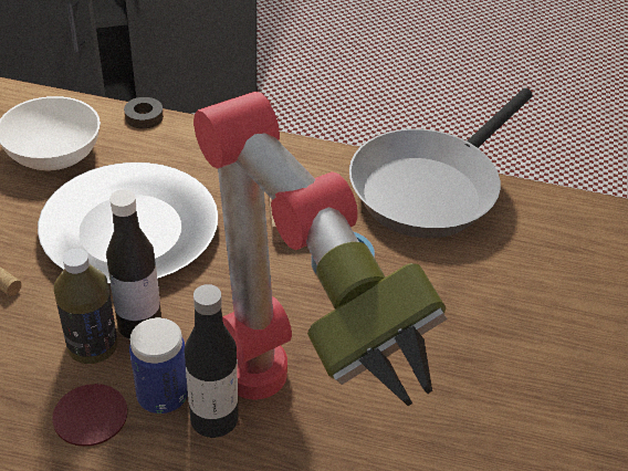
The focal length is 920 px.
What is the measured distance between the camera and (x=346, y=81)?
9.420ft

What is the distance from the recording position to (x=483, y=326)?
1295 mm

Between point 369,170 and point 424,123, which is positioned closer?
point 369,170

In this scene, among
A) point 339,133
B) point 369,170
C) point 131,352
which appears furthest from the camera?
point 339,133

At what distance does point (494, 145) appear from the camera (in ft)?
8.777

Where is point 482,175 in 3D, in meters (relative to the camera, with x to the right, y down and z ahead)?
(0.275, -0.098, 1.495)

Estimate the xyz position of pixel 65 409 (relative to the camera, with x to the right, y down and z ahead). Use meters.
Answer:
(-0.310, 0.217, 1.165)

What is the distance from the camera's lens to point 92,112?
1518 mm

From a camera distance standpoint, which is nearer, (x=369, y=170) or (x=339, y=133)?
(x=369, y=170)

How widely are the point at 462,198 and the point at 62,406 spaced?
0.694m

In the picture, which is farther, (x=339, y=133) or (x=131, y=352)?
(x=339, y=133)

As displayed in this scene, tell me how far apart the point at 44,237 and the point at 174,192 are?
0.209 m

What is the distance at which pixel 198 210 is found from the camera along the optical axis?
4.660ft

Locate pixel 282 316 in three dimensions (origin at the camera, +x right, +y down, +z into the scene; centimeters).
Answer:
(-3.9, 10.0, 113.6)

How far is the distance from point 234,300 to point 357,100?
5.846 ft

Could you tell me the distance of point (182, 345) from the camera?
112.3 centimetres

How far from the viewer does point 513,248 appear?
141.1cm

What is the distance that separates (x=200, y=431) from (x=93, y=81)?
4.456ft

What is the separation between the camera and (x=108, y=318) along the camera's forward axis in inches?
46.90

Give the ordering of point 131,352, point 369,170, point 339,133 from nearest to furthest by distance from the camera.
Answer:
1. point 131,352
2. point 369,170
3. point 339,133

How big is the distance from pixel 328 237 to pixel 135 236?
32.3 centimetres

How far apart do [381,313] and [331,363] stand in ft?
0.219

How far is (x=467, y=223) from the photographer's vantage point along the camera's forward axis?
4.561 ft
